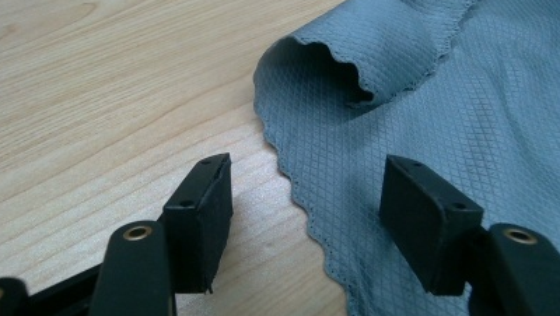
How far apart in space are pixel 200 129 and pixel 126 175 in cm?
3.4

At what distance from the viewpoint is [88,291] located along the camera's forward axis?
0.06m

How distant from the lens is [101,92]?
137 millimetres

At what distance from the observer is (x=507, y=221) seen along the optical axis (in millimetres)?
100

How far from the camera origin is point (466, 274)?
67mm

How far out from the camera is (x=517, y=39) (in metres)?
0.15

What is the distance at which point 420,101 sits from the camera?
0.13 metres

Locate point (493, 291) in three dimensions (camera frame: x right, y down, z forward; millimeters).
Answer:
(42, 26, 59)

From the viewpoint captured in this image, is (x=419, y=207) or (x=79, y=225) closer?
(x=419, y=207)

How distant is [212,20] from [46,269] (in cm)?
13.6

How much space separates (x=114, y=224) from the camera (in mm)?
105

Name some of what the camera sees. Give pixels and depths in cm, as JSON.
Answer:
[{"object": "cloth", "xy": [434, 119], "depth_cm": 12.8}]

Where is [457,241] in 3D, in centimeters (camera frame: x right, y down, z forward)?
(3.9, 1.8, 6.6)

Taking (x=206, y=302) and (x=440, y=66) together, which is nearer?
(x=206, y=302)

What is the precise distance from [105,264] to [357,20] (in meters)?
0.12

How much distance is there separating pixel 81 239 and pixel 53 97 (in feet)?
0.24

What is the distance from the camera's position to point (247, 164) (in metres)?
0.12

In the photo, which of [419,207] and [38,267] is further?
[38,267]
